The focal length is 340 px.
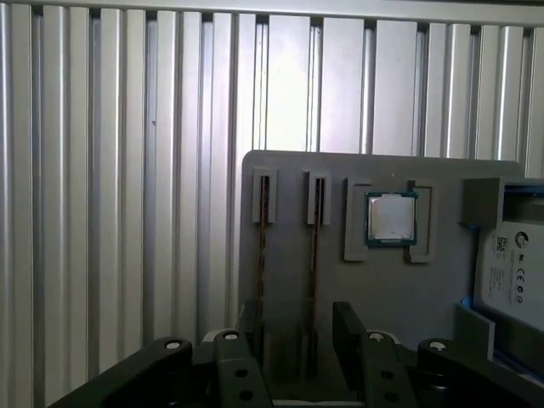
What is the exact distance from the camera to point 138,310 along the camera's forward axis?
0.250 metres

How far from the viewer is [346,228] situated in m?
0.235

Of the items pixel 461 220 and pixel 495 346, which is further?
pixel 461 220

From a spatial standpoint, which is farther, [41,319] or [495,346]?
[41,319]

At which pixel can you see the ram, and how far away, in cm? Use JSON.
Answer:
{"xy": [314, 254], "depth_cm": 24.1}

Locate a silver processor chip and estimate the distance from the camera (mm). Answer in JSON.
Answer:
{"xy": [390, 218], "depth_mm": 232}

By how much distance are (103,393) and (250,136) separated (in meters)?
0.194

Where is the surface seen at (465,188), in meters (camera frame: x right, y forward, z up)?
(0.139, 0.240, 0.014)

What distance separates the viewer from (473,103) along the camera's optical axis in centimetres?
24.9

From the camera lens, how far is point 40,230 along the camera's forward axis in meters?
0.247

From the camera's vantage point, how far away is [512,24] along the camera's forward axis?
0.248m

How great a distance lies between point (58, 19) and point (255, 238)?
213 mm

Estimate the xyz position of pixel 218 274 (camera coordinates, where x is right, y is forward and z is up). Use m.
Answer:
(-0.040, 0.250, -0.049)

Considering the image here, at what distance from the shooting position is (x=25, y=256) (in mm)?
246

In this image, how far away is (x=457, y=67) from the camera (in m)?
0.247

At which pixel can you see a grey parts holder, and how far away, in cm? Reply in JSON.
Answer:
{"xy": [382, 297], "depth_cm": 24.5}

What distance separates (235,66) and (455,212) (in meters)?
0.193

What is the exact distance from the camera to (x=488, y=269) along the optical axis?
0.227 meters

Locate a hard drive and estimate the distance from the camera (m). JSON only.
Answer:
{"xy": [513, 271], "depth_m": 0.206}

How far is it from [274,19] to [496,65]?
0.170 metres
